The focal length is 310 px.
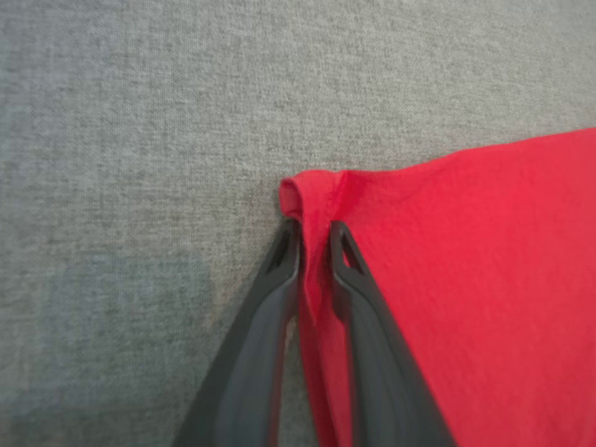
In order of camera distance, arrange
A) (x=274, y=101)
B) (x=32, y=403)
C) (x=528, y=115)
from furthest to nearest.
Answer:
1. (x=528, y=115)
2. (x=274, y=101)
3. (x=32, y=403)

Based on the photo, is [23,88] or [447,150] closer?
[23,88]

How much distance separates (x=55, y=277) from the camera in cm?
7.5

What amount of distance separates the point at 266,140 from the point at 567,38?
0.20 metres

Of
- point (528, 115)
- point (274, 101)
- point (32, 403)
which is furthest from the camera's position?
point (528, 115)

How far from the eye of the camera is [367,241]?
0.10 metres

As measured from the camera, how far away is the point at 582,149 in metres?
0.14

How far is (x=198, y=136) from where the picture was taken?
0.294 ft

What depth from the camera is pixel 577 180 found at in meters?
0.14

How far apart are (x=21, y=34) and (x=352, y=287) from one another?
11.4 cm

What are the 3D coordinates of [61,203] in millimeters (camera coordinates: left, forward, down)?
(61, 77, -5)

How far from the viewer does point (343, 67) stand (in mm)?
109

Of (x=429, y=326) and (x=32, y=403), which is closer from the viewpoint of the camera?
(x=32, y=403)

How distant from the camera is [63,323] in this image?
0.243 ft

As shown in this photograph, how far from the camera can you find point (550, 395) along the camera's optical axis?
11.1cm

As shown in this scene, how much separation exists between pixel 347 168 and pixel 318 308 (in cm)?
4.7

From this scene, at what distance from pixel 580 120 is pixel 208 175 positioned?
19.1cm

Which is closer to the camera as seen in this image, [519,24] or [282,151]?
[282,151]

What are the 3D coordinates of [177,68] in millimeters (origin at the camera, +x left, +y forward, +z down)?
(37, 91, -48)

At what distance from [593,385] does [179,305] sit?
164 millimetres

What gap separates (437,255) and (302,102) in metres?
0.07

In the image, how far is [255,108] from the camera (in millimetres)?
96

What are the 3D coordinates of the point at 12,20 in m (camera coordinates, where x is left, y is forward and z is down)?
(0.081, 0.080, -0.058)
